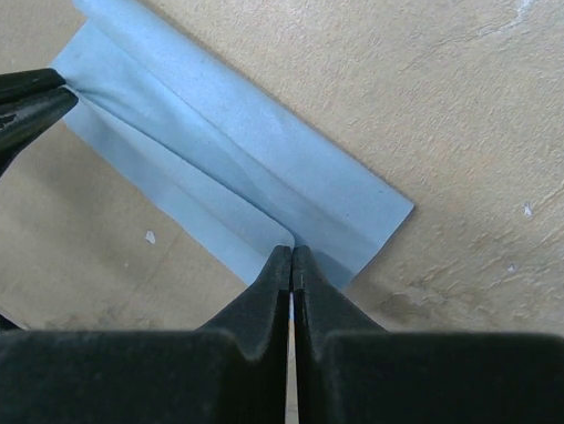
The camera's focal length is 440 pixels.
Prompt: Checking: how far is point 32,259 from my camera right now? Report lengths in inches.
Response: The camera is 8.7 in from point 32,259.

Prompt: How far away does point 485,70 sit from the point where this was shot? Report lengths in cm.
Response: It's roughly 12.5 cm from the lens.

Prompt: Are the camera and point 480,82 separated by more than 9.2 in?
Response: nope

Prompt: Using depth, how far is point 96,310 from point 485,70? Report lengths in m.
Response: 0.197 m or so.

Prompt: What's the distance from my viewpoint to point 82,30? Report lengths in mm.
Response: Around 166 mm.

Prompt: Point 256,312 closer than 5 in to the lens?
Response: yep

